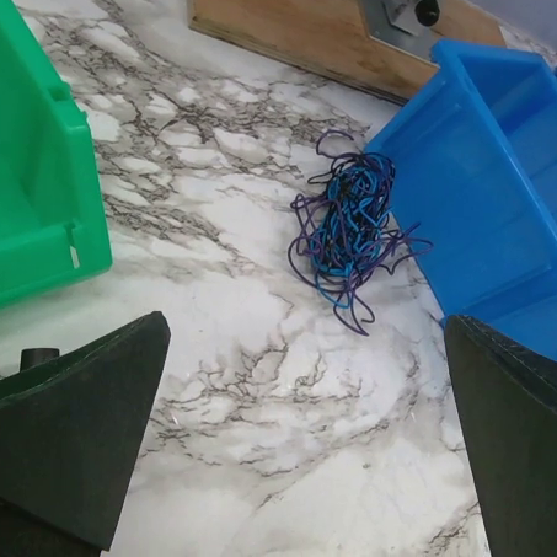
how far is the green bin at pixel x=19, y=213 in front of gripper along the direction its pointing
1) 42 millimeters
2) 10 millimeters
3) 86 millimeters
4) 20 millimeters
=> 3
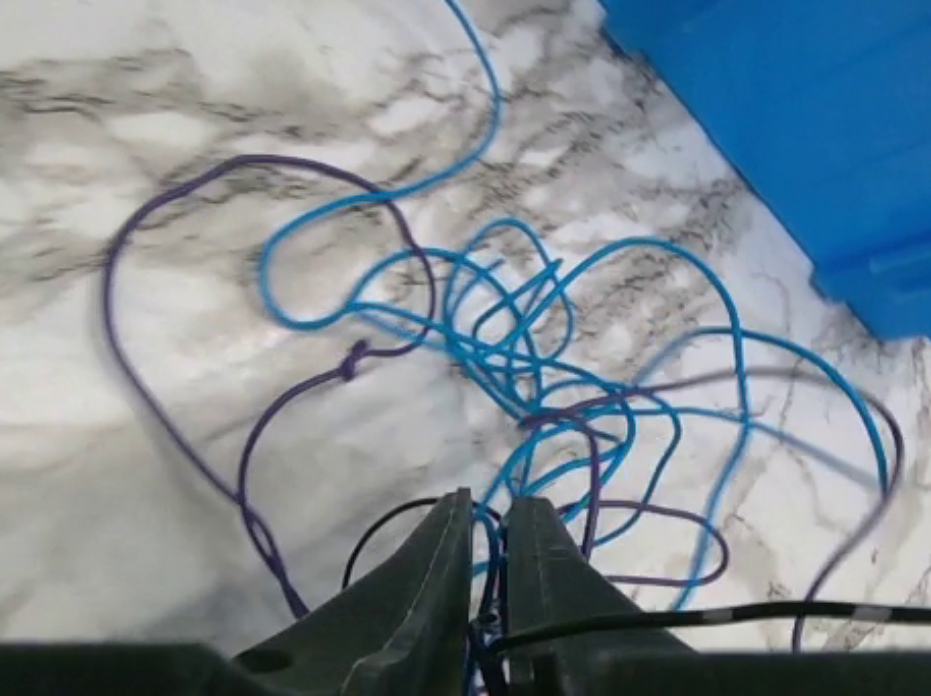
how far is the blue bin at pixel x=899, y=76 in front of gripper along the direction its pointing
1) 89 millimeters
2) 289 millimeters
3) 161 millimeters
=> 3
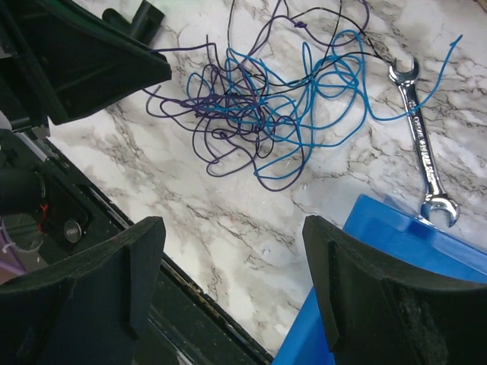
how far is the wrench in front of gripper along the direction its pointing
1) 39 millimeters
2) 72 millimeters
=> 2
